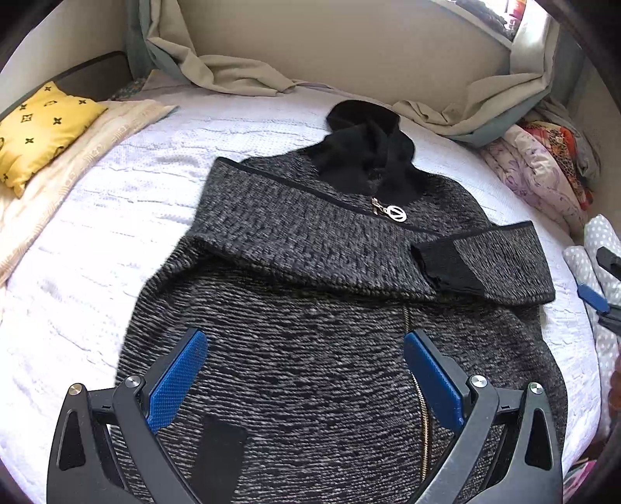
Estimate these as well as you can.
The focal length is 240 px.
Which has more distance from the camera: the spot at pixel (218,87) or the spot at pixel (481,373)?
Answer:
the spot at pixel (218,87)
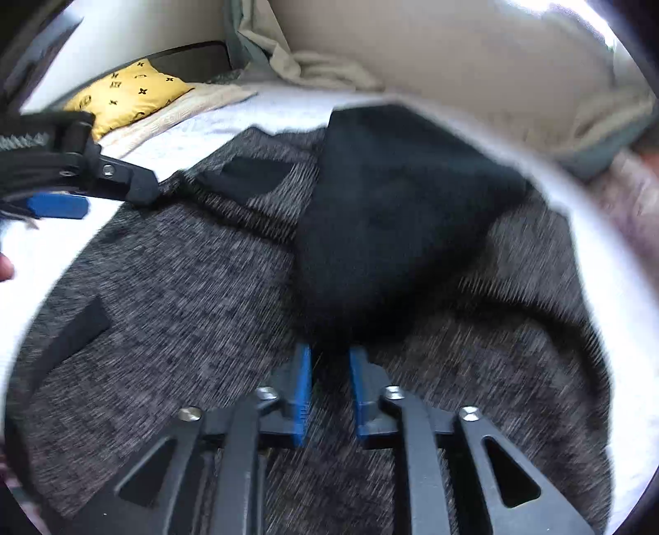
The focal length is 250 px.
Which has more distance from the camera: the spot at pixel (145,218) or the spot at pixel (207,178)?
Answer:
the spot at pixel (207,178)
